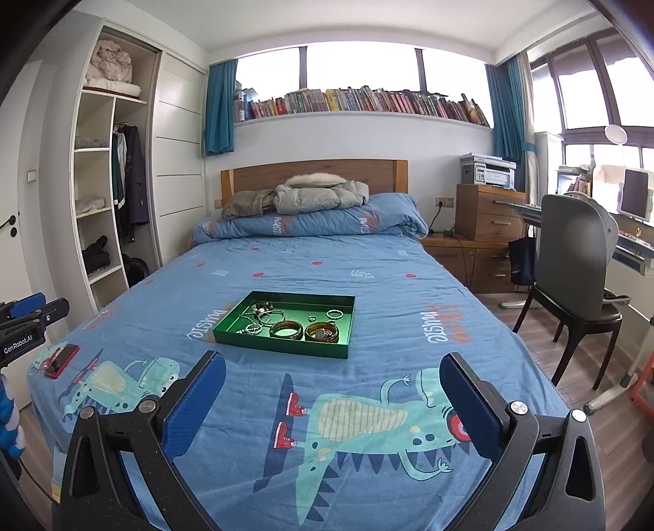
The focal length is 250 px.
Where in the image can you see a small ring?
(312, 317)

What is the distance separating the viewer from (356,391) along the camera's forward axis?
1.278 ft

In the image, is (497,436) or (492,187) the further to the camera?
(492,187)

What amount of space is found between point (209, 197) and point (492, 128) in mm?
2682

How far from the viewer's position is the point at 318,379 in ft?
1.376

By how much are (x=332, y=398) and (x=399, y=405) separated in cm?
11.0

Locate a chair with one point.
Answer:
(572, 262)

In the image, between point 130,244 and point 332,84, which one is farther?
point 332,84

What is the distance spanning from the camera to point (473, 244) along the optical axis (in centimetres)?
164.7

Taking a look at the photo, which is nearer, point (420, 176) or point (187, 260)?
point (187, 260)

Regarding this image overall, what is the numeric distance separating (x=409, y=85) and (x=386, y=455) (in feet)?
8.434

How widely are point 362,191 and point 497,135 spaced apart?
1.426m

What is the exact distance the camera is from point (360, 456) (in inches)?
10.93

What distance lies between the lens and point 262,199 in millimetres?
1561

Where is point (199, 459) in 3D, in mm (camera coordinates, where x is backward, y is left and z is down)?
(-255, 193, 260)

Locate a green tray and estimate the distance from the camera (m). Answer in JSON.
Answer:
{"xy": [282, 345], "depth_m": 0.484}

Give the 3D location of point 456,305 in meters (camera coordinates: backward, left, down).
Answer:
(-0.661, -0.355, 0.076)

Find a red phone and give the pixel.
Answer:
[61,360]

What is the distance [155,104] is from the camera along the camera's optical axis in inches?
43.94

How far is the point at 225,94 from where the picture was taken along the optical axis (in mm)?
1653

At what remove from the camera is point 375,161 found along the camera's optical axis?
5.948 ft
